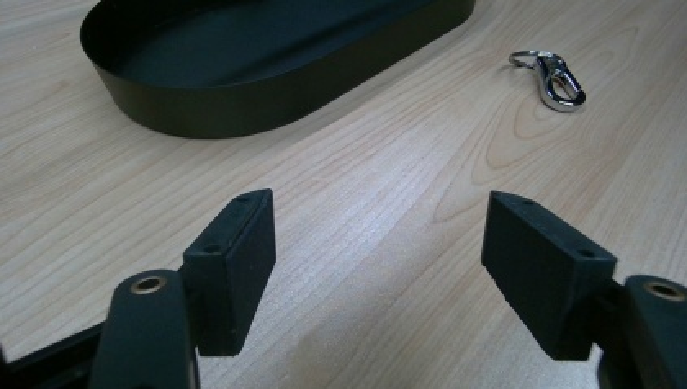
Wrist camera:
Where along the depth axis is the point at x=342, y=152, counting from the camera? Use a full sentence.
Looking through the camera, the point at x=342, y=152 is about 17.8 cm away.
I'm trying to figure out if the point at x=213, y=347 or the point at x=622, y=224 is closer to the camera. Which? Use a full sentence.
Between the point at x=213, y=347 and the point at x=622, y=224, the one that comes first in depth is the point at x=213, y=347.
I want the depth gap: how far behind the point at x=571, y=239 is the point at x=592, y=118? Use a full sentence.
The camera's distance to the point at x=592, y=118 is greater than its distance to the point at x=571, y=239 by 12.5 cm.
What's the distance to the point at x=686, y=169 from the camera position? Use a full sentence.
The camera's distance to the point at x=686, y=169 comes out to 17.1 cm.
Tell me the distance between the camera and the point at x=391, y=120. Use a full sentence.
The point at x=391, y=120 has a depth from the camera of 19.4 cm.
